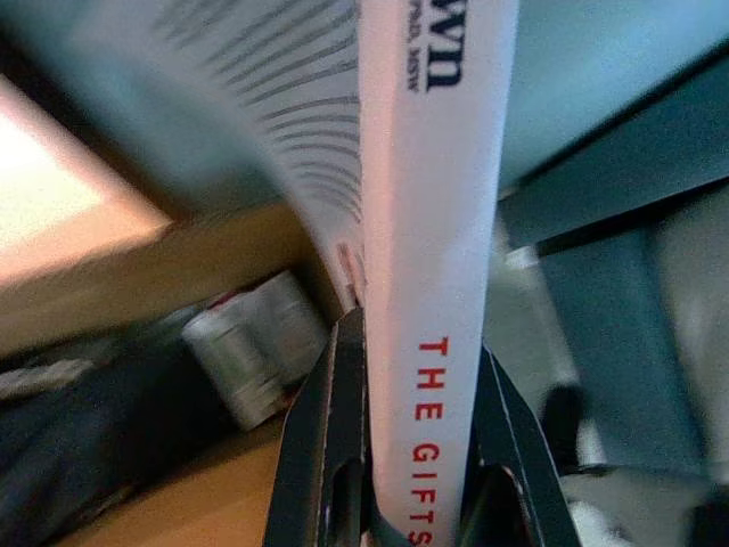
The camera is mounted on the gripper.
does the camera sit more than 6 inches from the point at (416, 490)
Nope
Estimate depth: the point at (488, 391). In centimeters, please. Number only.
7.6
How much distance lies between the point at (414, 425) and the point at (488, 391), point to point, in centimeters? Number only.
2.0
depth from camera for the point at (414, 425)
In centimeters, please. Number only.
6.0
